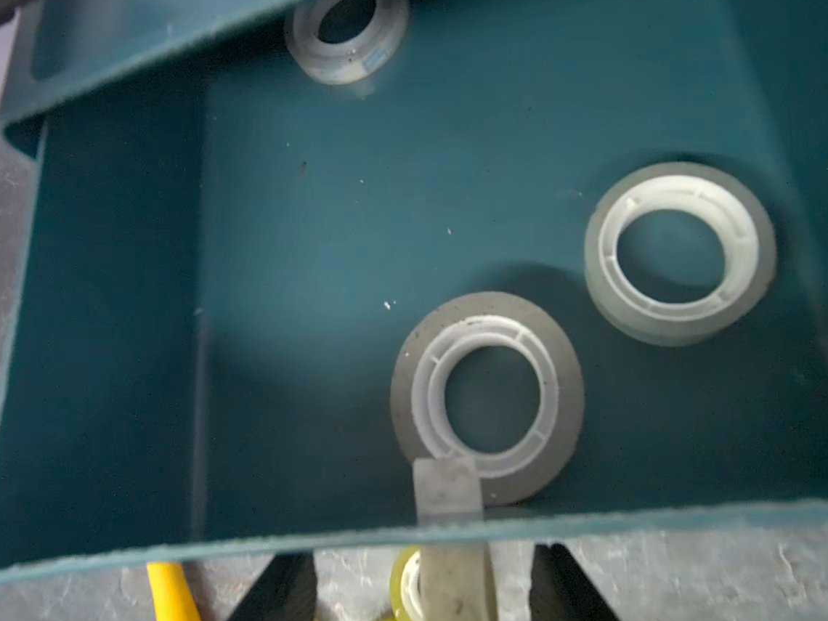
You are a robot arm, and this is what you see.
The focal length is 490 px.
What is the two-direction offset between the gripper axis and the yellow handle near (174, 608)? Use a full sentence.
Aligning the claw with the yellow handle near (174, 608) in the end effector's frame takes 14.2 centimetres to the left and 18.9 centimetres down.
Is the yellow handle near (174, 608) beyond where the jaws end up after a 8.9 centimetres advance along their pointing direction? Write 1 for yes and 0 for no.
1
